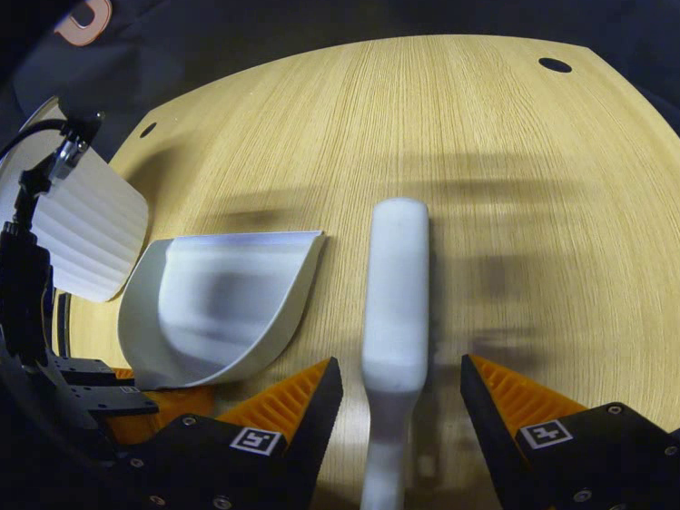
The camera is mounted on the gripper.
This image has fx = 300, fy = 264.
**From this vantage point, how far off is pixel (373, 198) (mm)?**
207

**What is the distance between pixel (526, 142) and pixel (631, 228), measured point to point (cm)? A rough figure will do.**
12

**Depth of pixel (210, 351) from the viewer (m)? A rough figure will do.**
0.20

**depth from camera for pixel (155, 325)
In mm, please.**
221

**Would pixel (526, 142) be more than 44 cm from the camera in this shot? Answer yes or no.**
no

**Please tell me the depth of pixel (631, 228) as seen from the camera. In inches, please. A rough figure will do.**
5

